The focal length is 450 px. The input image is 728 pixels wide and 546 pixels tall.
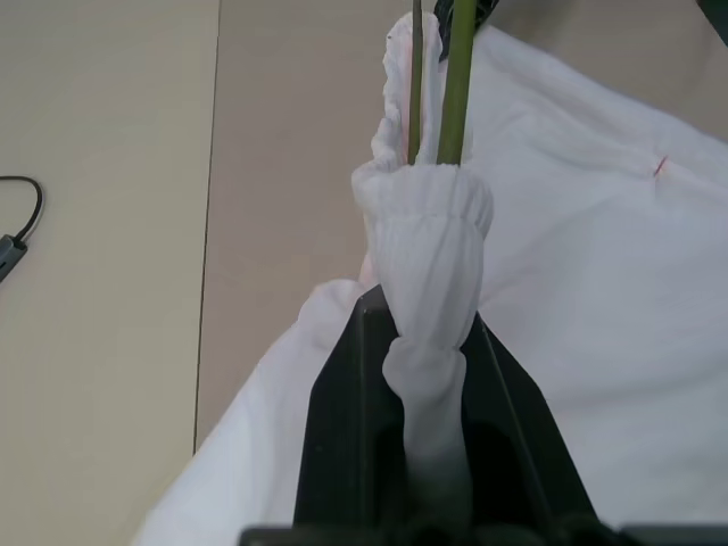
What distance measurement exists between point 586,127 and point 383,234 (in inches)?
9.50

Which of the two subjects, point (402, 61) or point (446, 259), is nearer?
point (446, 259)

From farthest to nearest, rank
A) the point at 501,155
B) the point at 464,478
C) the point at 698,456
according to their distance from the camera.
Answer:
the point at 501,155
the point at 698,456
the point at 464,478

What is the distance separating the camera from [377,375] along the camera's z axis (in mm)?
61

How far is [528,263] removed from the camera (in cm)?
24.2

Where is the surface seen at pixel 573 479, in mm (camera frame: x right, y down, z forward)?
(26, 26, 56)

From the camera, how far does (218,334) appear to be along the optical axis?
1.004 feet

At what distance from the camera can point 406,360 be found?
6.0cm

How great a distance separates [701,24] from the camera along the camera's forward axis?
29.3 centimetres

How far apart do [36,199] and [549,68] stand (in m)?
0.469

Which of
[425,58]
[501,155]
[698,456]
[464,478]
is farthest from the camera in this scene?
[501,155]

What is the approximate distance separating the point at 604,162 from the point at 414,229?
228 millimetres

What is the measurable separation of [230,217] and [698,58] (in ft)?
1.105

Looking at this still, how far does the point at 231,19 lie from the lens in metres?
0.461

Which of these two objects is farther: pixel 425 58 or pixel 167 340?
pixel 167 340

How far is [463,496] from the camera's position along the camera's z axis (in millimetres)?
61

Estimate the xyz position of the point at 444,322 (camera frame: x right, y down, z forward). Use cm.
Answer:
(1.1, 0.7, 6.3)

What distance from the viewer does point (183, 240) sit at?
353 millimetres

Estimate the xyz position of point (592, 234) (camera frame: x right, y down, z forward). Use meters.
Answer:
(0.122, -0.020, 0.241)

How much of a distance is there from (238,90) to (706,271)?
38.3cm

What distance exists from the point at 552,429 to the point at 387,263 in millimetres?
32

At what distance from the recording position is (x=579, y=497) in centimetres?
5.5
